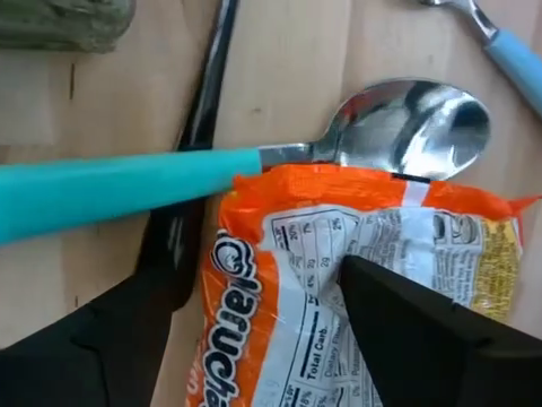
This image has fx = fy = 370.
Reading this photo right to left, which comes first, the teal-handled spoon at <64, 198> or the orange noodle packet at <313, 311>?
the orange noodle packet
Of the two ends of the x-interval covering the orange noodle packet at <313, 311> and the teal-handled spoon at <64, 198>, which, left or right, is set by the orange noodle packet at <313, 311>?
right
